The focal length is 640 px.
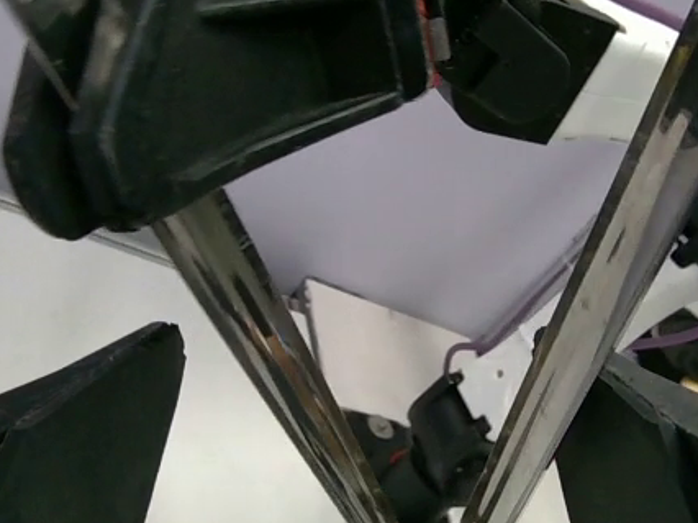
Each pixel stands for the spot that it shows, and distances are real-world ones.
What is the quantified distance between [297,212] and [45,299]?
27.2 centimetres

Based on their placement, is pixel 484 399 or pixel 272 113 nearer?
pixel 272 113

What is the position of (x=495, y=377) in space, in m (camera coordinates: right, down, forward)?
(0.110, 0.087, 0.477)

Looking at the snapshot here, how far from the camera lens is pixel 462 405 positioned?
1.615 feet

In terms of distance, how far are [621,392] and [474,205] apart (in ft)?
2.111

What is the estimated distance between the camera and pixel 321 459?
0.126 m

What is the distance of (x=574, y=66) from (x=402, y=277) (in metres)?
0.553

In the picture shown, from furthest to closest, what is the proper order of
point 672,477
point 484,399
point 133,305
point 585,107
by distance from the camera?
1. point 133,305
2. point 484,399
3. point 585,107
4. point 672,477

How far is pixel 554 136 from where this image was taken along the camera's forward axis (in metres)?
0.267

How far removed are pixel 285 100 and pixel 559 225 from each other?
2.289ft

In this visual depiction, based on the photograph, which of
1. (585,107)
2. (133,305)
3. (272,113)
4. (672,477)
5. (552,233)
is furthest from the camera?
(552,233)

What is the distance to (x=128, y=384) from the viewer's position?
0.122 meters

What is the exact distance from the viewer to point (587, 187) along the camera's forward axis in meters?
0.728

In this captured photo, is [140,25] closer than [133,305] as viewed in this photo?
Yes

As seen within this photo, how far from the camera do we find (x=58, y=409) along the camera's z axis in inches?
3.81

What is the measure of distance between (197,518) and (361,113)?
0.403 metres

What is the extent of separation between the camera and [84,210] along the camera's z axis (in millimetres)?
78

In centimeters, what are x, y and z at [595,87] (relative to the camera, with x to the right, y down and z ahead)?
(10.2, -7.2, 25.8)

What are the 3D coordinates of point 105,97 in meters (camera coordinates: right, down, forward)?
(-0.028, -0.019, 0.075)

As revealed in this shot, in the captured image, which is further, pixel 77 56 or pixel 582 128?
pixel 582 128

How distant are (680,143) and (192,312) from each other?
573 millimetres

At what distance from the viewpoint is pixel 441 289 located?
0.813 metres

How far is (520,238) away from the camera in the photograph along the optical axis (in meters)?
0.768
